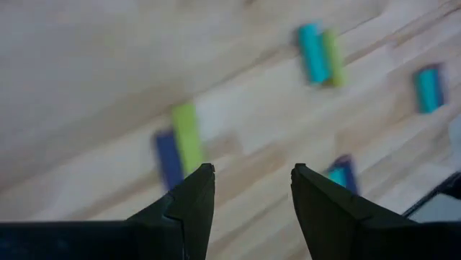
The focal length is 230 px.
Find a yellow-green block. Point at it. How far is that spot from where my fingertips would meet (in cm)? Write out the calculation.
Where the fingertips would meet: pixel (254, 173), depth ≈ 11.0 cm
Yellow-green block: pixel (183, 113), depth ≈ 25.8 cm
Ahead = object depth − fingertip depth = 25.8 − 11.0 = 14.8 cm
Right of the fingertips ≈ -6.4 cm
Down from the fingertips ≈ -4.0 cm
Distance = √(ahead² + right² + down²) = √(14.8² + (-6.4)² + (-4.0)²) = 16.6 cm
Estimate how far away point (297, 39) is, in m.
0.302
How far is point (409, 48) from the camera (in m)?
0.376
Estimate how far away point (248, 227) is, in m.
0.331
